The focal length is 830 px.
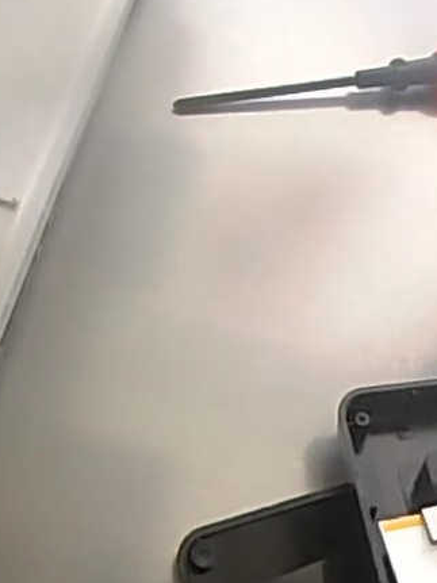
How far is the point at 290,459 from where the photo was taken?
2.710 ft

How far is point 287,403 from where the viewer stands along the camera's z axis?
0.822 m

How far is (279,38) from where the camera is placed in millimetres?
757

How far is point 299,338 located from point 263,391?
0.202 feet

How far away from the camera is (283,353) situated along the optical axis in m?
0.819

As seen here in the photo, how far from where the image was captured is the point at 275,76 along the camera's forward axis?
0.787 metres

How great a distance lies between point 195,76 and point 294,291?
0.752ft

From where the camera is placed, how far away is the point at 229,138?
31.65 inches

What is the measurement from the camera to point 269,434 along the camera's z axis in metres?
0.821

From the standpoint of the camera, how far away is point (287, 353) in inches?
32.24

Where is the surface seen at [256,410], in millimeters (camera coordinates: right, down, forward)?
(35, 111, 821)

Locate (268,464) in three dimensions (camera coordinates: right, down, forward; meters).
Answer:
(0.046, 0.162, 0.823)

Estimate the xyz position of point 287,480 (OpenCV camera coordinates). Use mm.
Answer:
(65, 177, 828)

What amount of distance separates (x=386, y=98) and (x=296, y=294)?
399 millimetres

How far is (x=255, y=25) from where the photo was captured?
0.748 metres

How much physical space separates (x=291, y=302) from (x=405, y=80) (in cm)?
41.5
